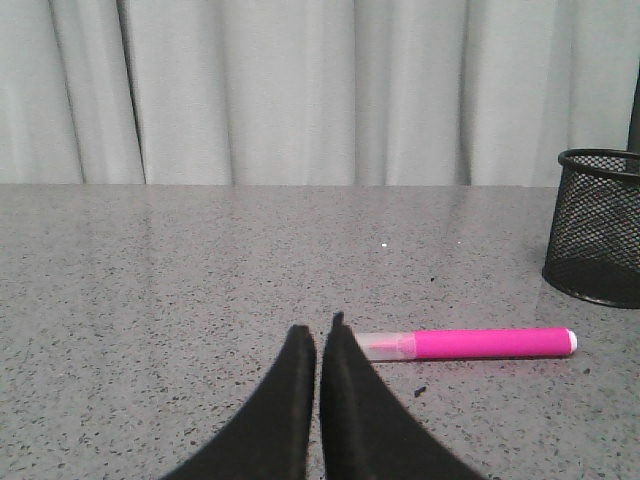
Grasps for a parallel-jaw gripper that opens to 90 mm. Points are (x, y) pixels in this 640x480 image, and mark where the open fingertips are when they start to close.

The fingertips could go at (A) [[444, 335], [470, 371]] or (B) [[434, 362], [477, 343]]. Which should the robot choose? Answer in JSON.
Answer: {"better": "A", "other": "too_narrow"}

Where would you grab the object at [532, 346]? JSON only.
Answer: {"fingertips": [[451, 325], [512, 383]]}

